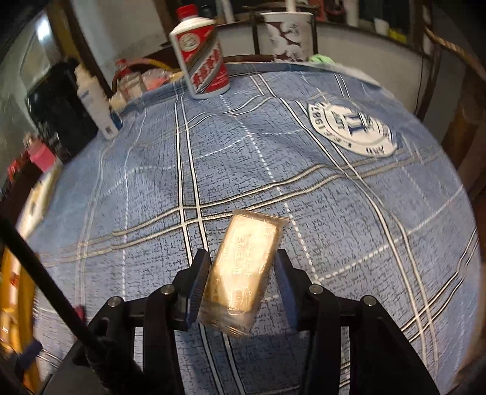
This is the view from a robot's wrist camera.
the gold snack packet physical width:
4 centimeters
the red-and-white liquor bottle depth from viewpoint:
22 centimeters
